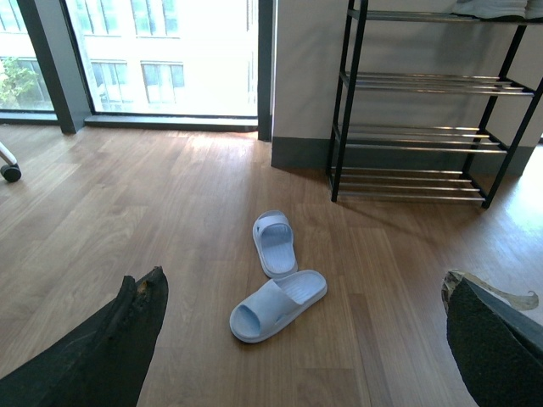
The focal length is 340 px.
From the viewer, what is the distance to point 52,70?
4.581 ft

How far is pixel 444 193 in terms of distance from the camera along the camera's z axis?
104.7 centimetres

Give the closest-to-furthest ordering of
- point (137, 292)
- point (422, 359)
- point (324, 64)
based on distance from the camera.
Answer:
point (137, 292), point (422, 359), point (324, 64)

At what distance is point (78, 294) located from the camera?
2.367 feet

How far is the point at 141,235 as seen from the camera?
0.88 meters

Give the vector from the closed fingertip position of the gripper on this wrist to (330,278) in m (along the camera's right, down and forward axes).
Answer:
(0.125, 0.136, 0.652)

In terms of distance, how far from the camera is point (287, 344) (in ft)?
2.05

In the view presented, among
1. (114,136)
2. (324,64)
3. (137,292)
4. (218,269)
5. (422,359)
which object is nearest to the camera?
(137,292)

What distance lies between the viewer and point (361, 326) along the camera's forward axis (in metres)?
0.66

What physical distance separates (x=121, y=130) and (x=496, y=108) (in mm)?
1481

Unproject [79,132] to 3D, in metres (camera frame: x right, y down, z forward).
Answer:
(-0.862, -0.339, 1.512)

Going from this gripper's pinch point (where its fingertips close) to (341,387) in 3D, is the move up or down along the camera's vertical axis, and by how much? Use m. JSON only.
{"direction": "down", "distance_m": 0.279}

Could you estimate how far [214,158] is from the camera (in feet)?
4.16

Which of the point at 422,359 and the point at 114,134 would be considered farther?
the point at 114,134

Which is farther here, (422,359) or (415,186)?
(415,186)

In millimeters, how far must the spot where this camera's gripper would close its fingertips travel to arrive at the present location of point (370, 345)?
596

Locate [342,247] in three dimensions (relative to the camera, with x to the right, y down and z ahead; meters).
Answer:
(0.178, 0.097, 0.838)

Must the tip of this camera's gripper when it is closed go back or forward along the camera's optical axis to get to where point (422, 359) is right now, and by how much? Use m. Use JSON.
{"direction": "forward", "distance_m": 0.496}

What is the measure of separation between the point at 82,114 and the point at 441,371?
5.516 feet

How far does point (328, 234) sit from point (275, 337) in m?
0.33

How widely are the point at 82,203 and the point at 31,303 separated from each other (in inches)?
15.55

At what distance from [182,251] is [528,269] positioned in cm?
81.3

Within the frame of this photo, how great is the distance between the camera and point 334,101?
1.10m

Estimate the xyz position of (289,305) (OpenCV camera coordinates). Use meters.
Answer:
(0.038, 0.192, 0.664)

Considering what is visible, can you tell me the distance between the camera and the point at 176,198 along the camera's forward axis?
1036 mm

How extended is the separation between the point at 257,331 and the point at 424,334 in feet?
1.04
